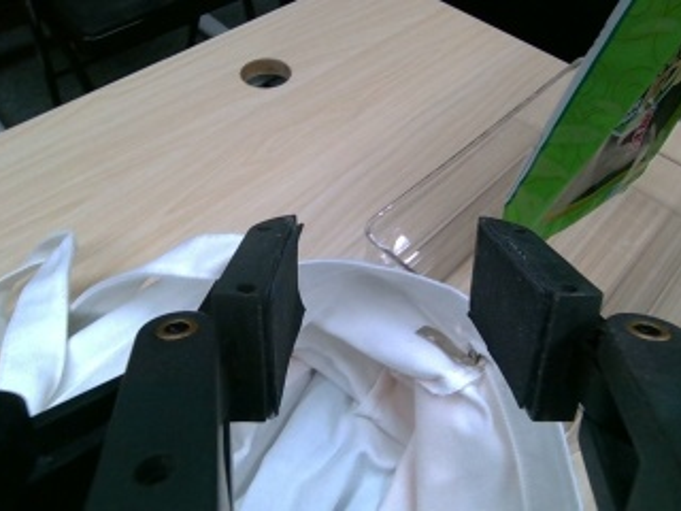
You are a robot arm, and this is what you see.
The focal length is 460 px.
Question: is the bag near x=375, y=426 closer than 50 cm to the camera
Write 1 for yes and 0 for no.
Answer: 1

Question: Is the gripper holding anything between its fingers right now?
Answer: No, nothing is gripped between the fingers, though white fabric lies just below them.

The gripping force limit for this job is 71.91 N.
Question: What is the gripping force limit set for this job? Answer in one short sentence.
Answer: The gripping force limit is 71.91 N.

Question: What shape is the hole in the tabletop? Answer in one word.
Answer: Round

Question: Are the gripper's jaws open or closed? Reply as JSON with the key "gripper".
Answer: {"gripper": "open"}

